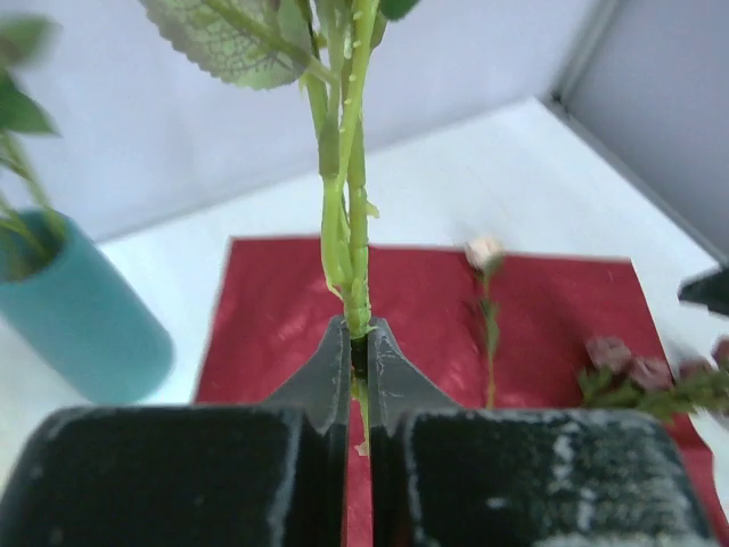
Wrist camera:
When the point at column 494, row 219 and the point at column 496, row 472 are compared by camera distance, the farther is the point at column 494, row 219.
Checking the point at column 214, row 60 against the point at column 83, row 365, the one with less depth is the point at column 214, row 60.
The nearer to the camera, of the point at column 668, row 176 and the point at column 599, row 250, is the point at column 599, row 250.
From the lens, the point at column 448, row 141 is about 71.2 cm away.
The 3D distance between the point at column 448, row 141 and the point at column 83, row 365 comes to 58.0 cm.
